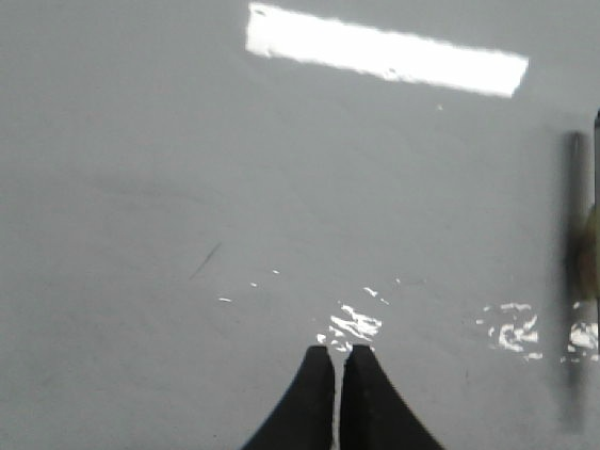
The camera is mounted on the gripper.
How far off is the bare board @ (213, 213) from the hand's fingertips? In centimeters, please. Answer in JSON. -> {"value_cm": 11.2}
